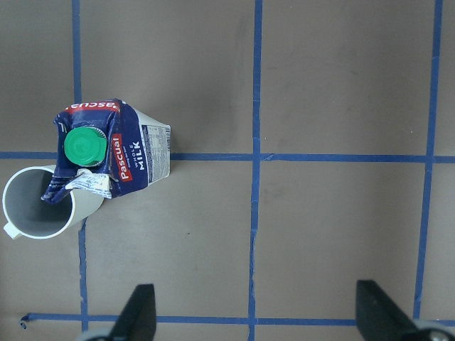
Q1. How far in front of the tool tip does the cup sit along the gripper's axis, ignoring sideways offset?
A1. about 9.5 inches

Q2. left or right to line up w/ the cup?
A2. left

